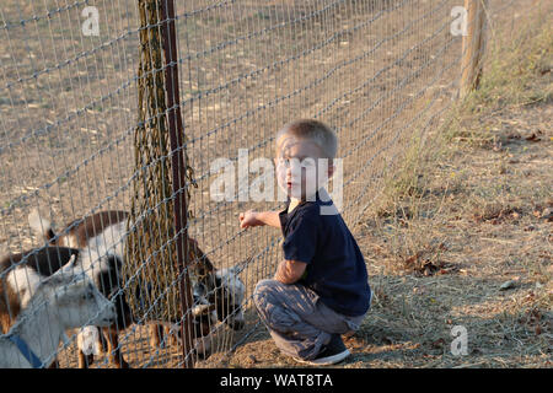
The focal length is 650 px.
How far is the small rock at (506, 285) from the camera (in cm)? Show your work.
Edge pixels: (499, 287), (516, 282)
True size ~ 11.6 cm
Size in pixels = sqrt((516 - 499)**2 + (287 - 282)**2) = 18 px
Depth = focal length * true size / size in pixels = 650 * 11.6 / 18 = 418.9 cm
